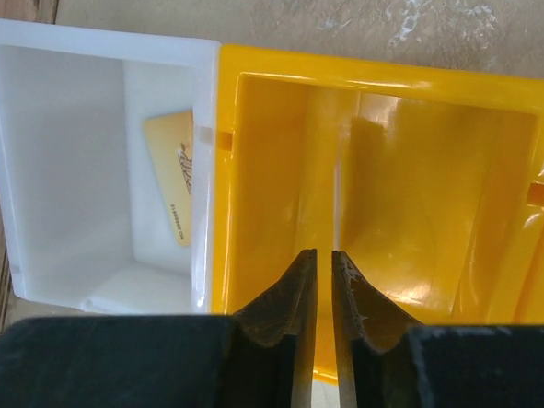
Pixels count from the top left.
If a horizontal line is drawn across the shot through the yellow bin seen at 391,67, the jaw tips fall below it.
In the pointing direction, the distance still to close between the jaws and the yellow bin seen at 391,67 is 4 cm.
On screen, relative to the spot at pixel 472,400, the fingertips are higher.
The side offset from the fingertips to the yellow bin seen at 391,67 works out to 2 cm to the right.
